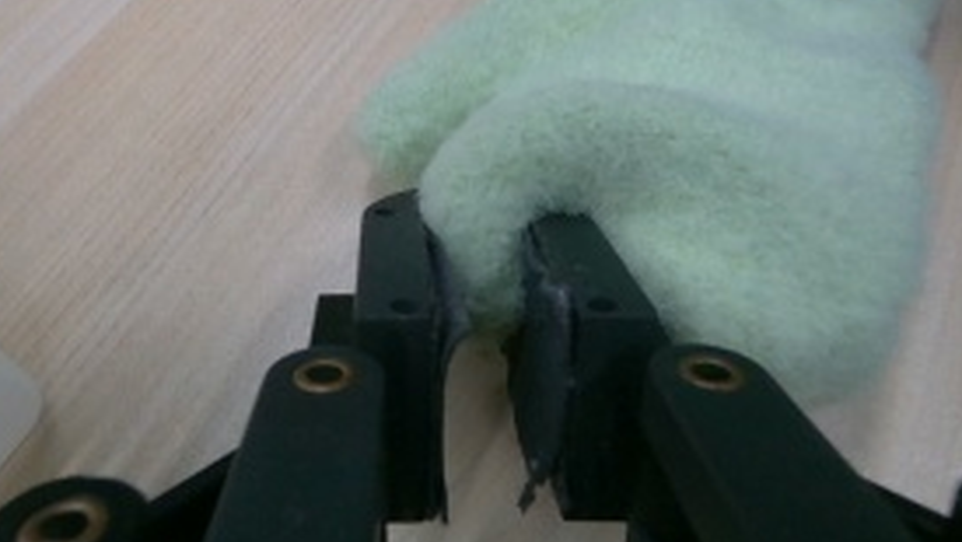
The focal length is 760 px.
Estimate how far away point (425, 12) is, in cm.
15.6
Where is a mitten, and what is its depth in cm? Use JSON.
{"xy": [697, 113], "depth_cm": 8.6}
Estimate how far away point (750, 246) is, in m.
0.08
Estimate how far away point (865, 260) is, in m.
0.08
